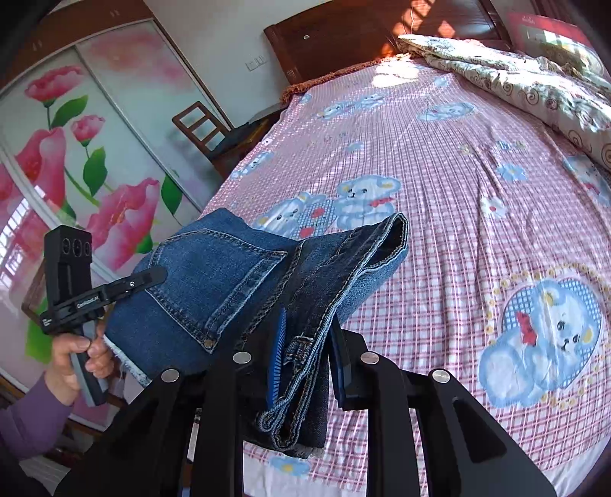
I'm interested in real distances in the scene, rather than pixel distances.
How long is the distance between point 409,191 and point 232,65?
6.522ft

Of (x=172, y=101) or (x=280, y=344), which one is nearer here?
(x=280, y=344)

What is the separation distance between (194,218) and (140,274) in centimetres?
154.4

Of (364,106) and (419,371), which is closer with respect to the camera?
(419,371)

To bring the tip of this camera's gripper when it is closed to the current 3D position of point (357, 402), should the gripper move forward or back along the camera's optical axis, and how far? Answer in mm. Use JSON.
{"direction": "back", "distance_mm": 66}

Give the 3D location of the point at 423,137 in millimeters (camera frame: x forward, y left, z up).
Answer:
(428, -258, 263)

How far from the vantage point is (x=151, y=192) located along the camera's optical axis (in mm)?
1267

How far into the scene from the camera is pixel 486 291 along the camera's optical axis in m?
0.196

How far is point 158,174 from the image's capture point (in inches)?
51.43

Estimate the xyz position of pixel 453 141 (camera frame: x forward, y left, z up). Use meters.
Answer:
(0.377, -0.306, 0.239)

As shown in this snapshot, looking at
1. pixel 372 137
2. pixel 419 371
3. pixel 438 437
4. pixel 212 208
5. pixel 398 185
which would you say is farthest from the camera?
pixel 212 208

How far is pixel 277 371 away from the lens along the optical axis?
0.246 ft

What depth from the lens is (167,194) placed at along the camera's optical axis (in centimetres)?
138.4

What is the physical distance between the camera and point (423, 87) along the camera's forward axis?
603 mm

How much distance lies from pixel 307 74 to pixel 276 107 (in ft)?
1.171

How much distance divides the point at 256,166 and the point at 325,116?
0.328 meters

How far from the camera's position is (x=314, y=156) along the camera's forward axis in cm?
57.6

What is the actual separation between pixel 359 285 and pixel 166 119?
1.901 meters

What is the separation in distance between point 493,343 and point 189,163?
1894 millimetres

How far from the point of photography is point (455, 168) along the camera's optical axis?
0.329 metres

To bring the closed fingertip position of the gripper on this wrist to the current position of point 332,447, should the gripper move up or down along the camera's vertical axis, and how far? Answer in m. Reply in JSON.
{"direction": "down", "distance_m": 0.147}

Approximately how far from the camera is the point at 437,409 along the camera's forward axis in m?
0.051

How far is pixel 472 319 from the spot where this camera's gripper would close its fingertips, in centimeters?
18.1

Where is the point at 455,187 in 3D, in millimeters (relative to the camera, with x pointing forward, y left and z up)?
(306, -234, 108)

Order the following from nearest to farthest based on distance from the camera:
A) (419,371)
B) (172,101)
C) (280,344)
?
1. (280,344)
2. (419,371)
3. (172,101)

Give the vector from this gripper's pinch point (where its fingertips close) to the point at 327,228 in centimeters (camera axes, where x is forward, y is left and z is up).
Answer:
(24.4, -3.3, 8.1)

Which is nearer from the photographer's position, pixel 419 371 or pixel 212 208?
pixel 419 371
